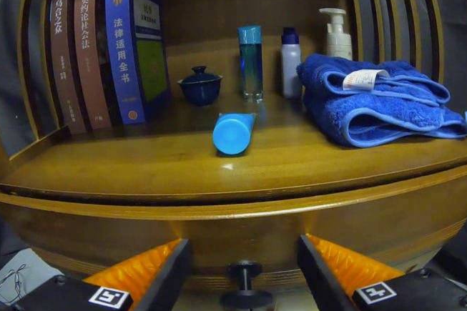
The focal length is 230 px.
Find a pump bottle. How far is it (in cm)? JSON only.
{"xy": [336, 33], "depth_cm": 35.2}
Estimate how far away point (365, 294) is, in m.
0.06
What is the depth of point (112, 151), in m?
0.22
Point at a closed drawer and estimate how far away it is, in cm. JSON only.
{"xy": [387, 225], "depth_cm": 13.1}
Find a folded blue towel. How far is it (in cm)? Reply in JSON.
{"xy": [380, 99], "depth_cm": 17.7}
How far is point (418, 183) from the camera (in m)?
0.12
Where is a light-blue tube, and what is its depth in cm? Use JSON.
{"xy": [234, 132], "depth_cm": 18.7}
